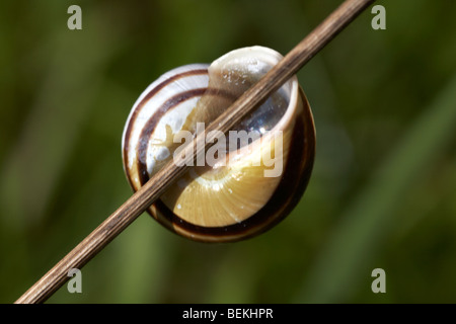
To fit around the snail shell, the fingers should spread 2.0 centimeters.
